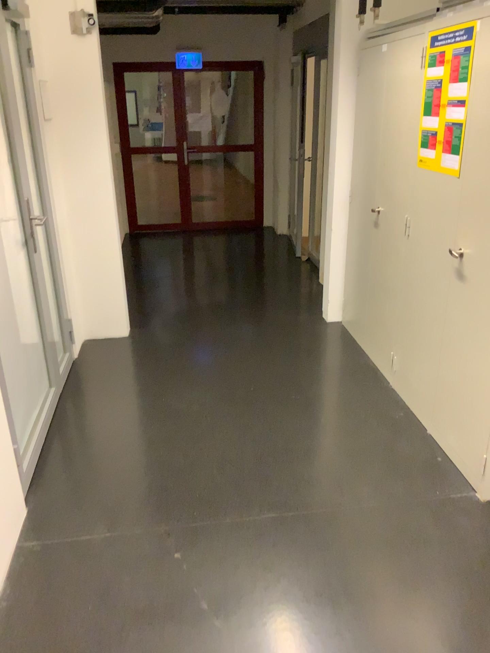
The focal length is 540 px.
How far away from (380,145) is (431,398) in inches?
58.1

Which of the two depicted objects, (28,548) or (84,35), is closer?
(28,548)

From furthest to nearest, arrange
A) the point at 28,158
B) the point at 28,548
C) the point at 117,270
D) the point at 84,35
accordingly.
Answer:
the point at 117,270, the point at 84,35, the point at 28,158, the point at 28,548

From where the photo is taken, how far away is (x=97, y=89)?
3367 mm

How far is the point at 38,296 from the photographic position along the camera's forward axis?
2973mm

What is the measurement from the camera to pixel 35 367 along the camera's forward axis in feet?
8.99

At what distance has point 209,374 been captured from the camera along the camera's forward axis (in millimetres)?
3395

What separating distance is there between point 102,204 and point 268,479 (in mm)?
2204

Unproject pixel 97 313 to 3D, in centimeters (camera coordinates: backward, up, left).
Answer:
(-388, 4, 105)

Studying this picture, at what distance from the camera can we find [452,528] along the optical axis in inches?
84.4

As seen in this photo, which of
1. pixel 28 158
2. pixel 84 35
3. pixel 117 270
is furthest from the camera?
pixel 117 270

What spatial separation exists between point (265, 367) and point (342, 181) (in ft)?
4.43

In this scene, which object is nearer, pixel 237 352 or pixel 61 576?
pixel 61 576

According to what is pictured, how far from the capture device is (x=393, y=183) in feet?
9.80

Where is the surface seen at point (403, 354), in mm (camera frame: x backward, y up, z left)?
(-3043, -197, -892)

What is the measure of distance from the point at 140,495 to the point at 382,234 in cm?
198

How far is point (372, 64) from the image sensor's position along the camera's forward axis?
318 centimetres

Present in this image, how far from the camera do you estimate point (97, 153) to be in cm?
352

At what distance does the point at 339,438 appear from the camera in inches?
107

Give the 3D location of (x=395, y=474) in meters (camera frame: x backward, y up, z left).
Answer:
(-2.46, -0.70, -0.69)

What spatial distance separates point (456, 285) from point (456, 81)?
84 cm

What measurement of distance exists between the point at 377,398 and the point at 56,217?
2.21m

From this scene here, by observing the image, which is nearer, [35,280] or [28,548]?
[28,548]
